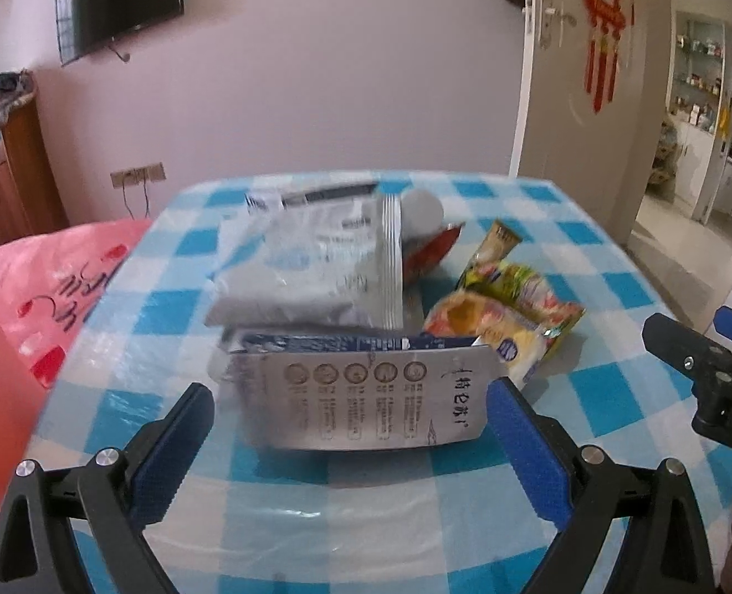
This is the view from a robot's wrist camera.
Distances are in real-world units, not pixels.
1. What's the length of the vector from pixel (592, 163) to pixel (531, 518)? Answer in a sentence.
The vector from pixel (592, 163) to pixel (531, 518) has a length of 1.478 m.
2. Need depth of pixel (173, 351) from the camera. Answer in a sentence.
Pixel (173, 351) is at a depth of 0.227 m.
3. Give the depth of pixel (592, 163) relative to the camera. Answer in a sentence.
In camera coordinates, pixel (592, 163) has a depth of 1.125 m.
